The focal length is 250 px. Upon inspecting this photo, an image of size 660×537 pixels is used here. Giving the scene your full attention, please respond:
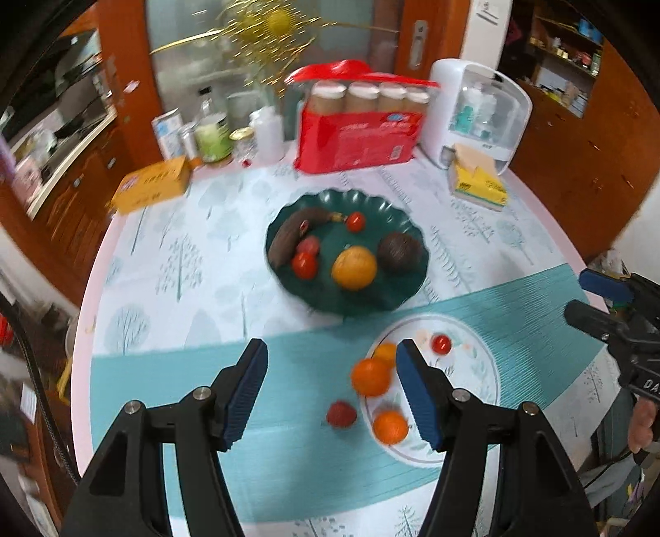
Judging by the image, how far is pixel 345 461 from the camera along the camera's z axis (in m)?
0.23

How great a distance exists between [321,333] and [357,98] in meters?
0.40

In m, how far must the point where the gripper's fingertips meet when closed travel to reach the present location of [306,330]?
0.19

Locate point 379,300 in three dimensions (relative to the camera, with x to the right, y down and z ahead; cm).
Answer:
(6.8, 2.7, 33.2)

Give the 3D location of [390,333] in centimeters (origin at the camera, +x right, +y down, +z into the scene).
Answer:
(8.0, 7.0, 31.7)

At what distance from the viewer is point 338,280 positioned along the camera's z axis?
32.3cm

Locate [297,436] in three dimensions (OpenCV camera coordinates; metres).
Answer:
(-0.034, 0.173, 0.242)

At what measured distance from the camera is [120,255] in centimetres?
36.2

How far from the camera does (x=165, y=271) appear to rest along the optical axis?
1.148 feet

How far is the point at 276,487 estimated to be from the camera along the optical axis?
206mm

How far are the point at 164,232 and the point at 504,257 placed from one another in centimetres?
64.7

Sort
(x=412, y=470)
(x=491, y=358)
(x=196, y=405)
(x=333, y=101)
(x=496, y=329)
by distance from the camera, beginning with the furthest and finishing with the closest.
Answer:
(x=333, y=101) → (x=496, y=329) → (x=491, y=358) → (x=412, y=470) → (x=196, y=405)

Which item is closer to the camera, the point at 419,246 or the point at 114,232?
the point at 419,246

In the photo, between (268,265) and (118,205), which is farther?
(118,205)

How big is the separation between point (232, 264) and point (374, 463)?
33.0cm

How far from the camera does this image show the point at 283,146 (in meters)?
0.52

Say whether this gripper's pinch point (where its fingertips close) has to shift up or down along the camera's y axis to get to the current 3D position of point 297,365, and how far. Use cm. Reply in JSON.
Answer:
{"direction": "down", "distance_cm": 6.7}

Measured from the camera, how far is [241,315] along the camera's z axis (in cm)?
31.9

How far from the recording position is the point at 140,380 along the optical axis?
254mm

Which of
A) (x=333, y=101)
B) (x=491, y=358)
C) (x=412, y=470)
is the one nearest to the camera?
(x=412, y=470)

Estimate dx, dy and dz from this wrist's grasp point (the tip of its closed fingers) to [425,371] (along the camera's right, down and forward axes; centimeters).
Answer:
(3.8, 0.0, -4.2)

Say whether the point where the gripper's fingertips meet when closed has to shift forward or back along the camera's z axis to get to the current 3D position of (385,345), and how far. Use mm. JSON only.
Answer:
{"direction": "forward", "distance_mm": 151}

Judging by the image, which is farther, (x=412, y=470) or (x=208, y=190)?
(x=208, y=190)

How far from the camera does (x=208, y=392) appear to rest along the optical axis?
0.07m

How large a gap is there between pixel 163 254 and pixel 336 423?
37.3 cm

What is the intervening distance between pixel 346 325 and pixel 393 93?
427 mm

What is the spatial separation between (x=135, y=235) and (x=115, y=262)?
0.07 meters
